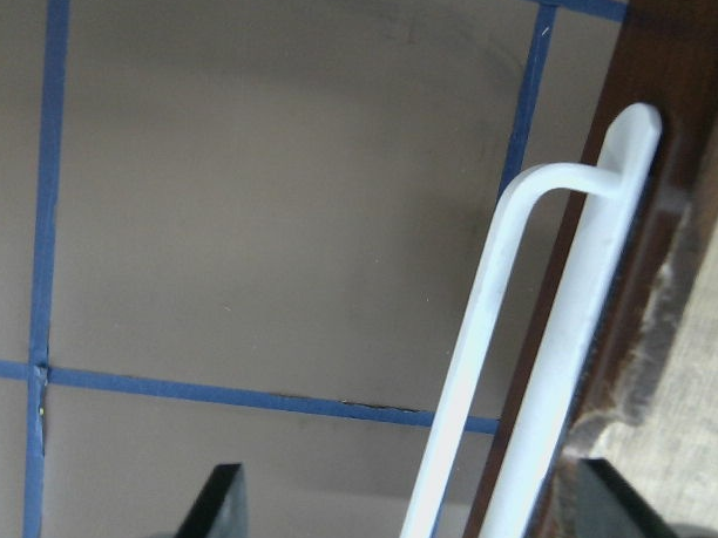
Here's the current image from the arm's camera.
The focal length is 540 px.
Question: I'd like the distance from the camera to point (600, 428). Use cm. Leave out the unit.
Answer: 15

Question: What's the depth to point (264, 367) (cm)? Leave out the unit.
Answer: 31

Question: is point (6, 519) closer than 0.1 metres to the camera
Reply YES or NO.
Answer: NO

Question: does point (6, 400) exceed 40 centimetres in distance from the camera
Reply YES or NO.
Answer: NO

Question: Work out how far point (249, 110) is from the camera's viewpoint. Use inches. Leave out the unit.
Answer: 11

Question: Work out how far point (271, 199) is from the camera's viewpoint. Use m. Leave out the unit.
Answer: 0.29

